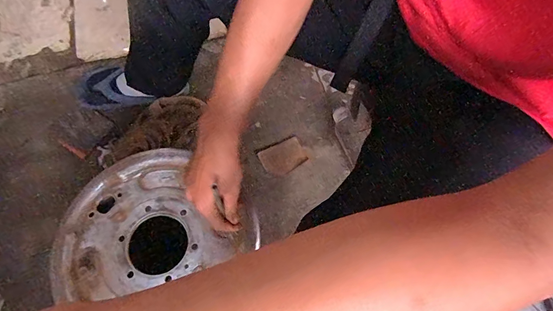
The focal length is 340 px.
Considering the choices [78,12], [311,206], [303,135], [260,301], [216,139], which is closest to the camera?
[260,301]

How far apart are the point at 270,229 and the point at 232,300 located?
1.857 ft

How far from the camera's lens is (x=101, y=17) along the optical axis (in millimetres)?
964

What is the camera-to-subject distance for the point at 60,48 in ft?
3.061

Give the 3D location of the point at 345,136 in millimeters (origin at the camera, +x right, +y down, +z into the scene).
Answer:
(165, -45, 796)

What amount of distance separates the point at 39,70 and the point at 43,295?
549mm

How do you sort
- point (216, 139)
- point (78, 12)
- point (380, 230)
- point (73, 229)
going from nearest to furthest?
point (380, 230)
point (216, 139)
point (73, 229)
point (78, 12)

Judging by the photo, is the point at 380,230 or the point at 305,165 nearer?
the point at 380,230

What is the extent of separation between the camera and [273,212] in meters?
0.734

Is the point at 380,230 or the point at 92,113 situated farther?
the point at 92,113

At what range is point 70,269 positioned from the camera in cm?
50.7

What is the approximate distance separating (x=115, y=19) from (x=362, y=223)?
1007mm

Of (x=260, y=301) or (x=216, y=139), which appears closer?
(x=260, y=301)

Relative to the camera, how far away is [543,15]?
0.832 feet

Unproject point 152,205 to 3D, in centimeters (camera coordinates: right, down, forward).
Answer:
(-19.8, 8.1, 54.9)

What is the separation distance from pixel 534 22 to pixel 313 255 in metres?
0.255

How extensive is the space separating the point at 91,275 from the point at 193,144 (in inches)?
13.33

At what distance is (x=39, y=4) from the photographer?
0.990 metres

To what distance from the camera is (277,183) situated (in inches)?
30.05

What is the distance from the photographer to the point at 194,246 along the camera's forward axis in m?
0.518

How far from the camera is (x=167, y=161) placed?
0.562m

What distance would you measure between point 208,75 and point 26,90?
1.461 feet

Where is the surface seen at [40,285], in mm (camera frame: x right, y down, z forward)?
(-473, 262, 699)
